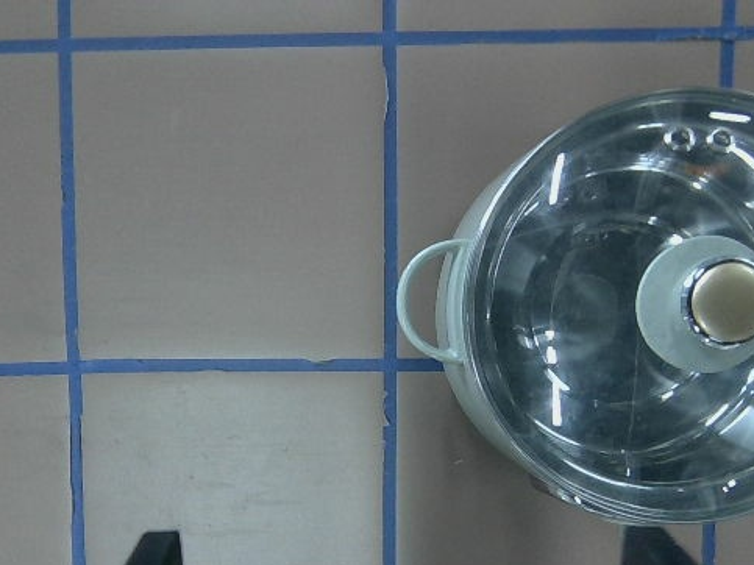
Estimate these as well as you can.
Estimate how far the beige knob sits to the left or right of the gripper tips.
It's 0.161 m to the right.
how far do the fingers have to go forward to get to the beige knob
0.191 m or so.
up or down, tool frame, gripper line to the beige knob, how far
It's 0.038 m up.
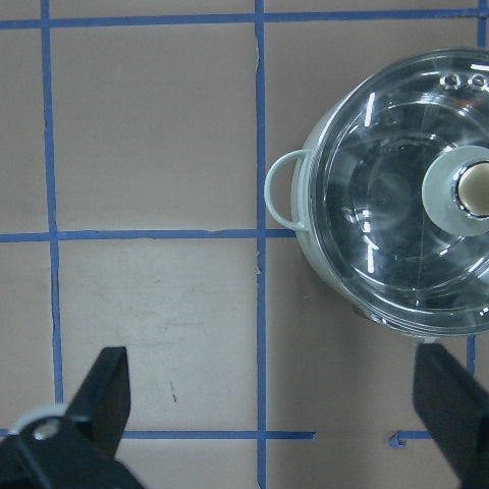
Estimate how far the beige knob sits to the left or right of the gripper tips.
It's 0.157 m to the right.
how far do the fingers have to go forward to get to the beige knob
0.187 m or so.
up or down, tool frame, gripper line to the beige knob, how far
It's 0.040 m up.
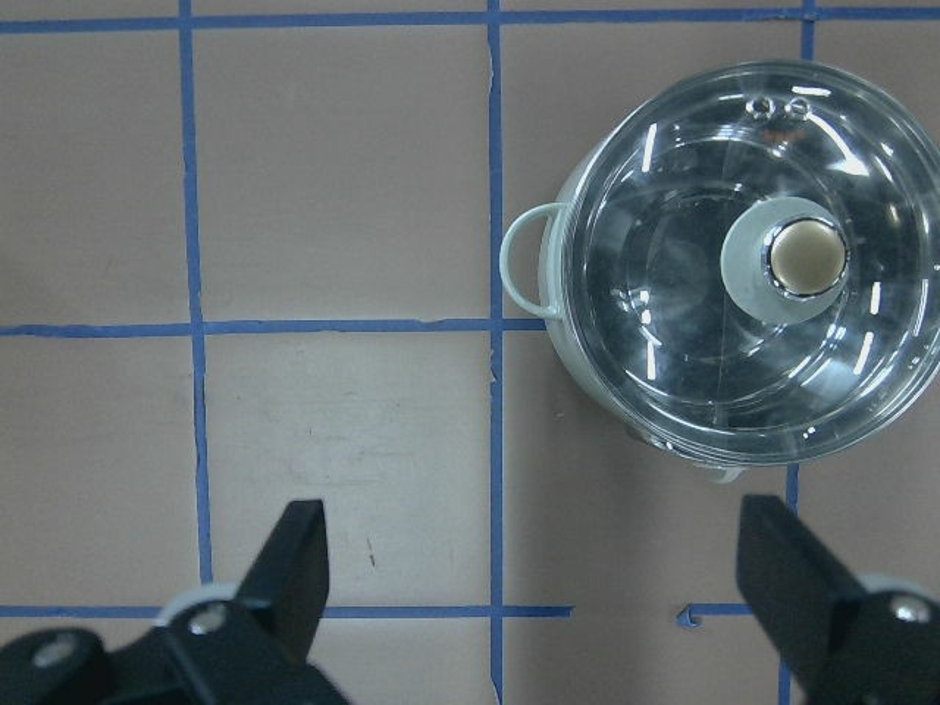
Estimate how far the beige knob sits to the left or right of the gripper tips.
It's 0.146 m to the right.
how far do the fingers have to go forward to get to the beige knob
0.199 m or so.
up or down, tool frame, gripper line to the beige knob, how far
It's 0.049 m up.
